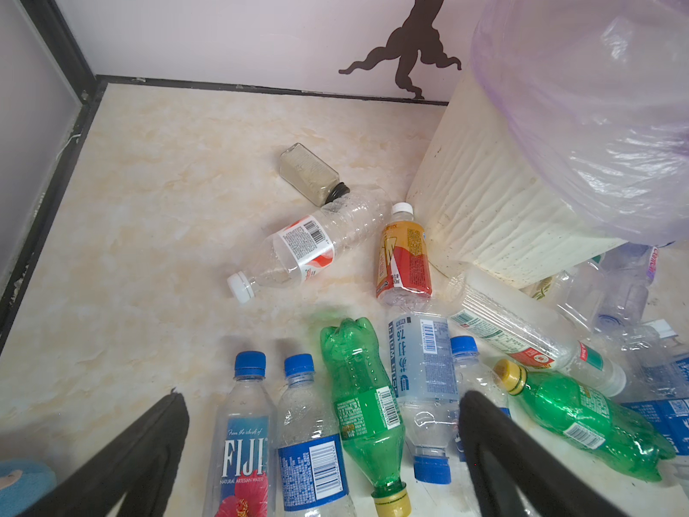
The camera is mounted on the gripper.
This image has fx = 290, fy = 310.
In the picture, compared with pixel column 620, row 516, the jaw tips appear higher.
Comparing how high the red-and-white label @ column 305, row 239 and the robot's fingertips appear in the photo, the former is higher.
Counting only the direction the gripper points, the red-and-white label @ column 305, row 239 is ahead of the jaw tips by 23.3cm.
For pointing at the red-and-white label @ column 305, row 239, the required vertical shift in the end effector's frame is down.
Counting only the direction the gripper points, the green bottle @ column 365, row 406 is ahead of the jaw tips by 10.9cm.
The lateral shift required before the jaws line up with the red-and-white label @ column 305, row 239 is 1.5cm to the left.
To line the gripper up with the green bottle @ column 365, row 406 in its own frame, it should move 4.2cm to the right and 14.7cm down.
